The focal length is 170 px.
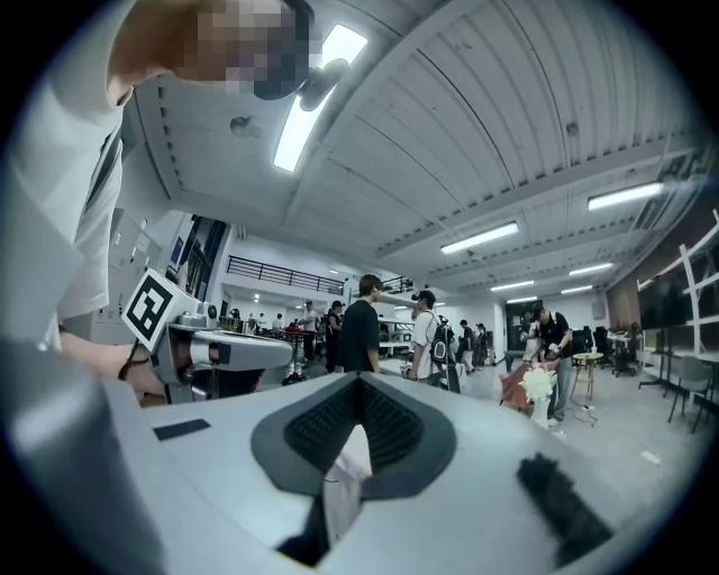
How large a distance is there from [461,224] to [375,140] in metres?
1.619

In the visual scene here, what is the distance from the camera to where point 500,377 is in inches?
77.65

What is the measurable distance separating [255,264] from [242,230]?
1626 mm

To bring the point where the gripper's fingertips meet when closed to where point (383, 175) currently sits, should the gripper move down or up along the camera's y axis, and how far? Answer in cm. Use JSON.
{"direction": "up", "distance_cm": 141.1}

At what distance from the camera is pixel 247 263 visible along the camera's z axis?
650.4cm

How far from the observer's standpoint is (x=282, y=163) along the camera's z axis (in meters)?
1.194

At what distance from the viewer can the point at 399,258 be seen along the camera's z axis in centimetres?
406.8

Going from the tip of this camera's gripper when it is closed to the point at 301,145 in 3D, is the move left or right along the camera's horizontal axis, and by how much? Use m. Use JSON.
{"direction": "left", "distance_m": 0.484}

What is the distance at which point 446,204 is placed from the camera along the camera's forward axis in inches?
83.73

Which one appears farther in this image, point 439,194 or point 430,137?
point 439,194

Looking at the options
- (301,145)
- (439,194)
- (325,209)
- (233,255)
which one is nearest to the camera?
(301,145)

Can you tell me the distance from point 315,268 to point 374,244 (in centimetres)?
490.0

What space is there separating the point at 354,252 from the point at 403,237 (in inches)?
40.87

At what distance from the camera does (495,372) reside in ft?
13.913

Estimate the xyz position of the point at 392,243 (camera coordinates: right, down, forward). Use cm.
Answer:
(59.1, -91.5, 331.1)

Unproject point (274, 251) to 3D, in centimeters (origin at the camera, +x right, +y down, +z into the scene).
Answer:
(-405.1, -170.2, 705.5)

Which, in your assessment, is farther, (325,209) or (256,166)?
(325,209)

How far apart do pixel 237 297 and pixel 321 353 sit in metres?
6.099

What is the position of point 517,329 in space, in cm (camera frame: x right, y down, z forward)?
(585.3, 157.7, 498.0)

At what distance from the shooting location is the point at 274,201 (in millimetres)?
2230

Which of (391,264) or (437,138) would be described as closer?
(437,138)

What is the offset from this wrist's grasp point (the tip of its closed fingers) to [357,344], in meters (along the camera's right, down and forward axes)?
(-0.046, 0.468, 1.410)

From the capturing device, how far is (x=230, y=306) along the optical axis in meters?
7.288

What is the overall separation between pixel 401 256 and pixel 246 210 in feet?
10.906

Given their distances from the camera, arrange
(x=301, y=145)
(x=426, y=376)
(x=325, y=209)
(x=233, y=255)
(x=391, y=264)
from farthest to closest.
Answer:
(x=233, y=255) → (x=391, y=264) → (x=325, y=209) → (x=426, y=376) → (x=301, y=145)

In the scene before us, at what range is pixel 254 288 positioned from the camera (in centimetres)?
641.4

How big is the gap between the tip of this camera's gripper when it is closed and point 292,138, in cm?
159.5
